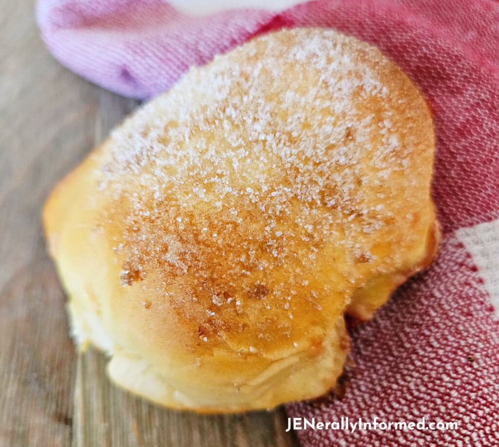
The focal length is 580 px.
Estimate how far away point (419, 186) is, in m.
0.119
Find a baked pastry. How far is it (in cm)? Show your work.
Position in the image: (247, 223)
Edges: (106, 351), (406, 76)
Apparent span = √((406 - 106)² + (351 - 76)²) = 407 px
Physical span ≈ 8.3 cm
Distance from the camera = focal length × physical span / apparent span = 580 × 8.3 / 407 = 11.8 cm
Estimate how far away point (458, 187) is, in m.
0.140
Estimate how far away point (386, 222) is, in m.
0.116
